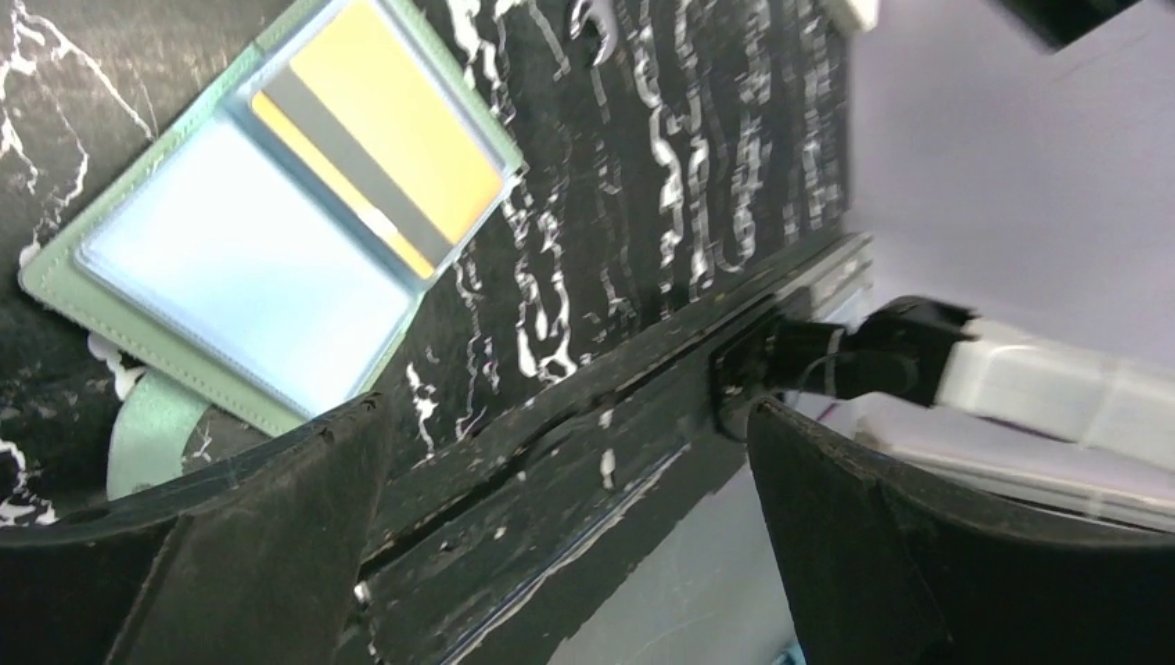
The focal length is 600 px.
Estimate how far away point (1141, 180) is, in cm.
54.4
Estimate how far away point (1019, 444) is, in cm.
68.7
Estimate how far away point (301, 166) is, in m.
0.20
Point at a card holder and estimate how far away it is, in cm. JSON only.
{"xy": [258, 252], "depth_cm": 19.0}
